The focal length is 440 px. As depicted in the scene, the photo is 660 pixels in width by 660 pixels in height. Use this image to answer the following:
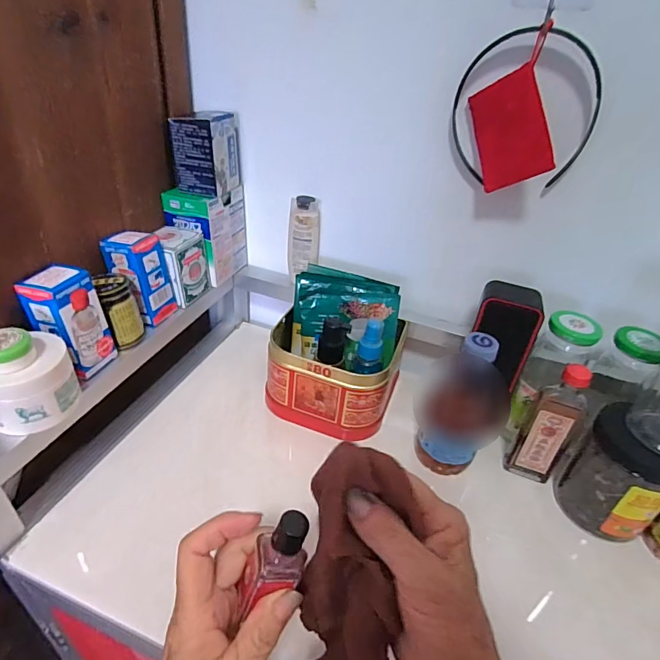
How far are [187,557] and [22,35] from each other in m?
0.385

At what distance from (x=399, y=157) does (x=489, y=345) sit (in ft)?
0.773

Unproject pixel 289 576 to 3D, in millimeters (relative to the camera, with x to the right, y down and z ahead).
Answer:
(-23, 138, 247)

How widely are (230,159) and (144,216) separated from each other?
12.0cm

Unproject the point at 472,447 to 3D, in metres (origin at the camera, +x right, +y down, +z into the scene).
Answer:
(0.150, 0.124, 0.466)

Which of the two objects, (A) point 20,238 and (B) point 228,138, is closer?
(A) point 20,238

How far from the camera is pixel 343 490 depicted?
245mm

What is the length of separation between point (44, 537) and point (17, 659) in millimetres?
238

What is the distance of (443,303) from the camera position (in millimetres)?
549

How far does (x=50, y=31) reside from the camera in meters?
0.346

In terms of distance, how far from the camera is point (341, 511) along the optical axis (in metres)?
0.243

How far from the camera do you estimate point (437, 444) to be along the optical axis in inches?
18.09

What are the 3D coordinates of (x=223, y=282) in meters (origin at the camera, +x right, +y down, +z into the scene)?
(-0.141, -0.063, 0.585)

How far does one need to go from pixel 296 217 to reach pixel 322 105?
0.417 feet

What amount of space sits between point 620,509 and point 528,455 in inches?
3.60

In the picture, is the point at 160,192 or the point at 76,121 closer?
the point at 76,121

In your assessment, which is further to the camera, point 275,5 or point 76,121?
point 275,5

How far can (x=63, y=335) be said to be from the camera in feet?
1.265

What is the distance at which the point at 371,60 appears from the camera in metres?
0.453

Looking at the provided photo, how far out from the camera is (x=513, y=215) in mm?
481

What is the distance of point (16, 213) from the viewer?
359 millimetres
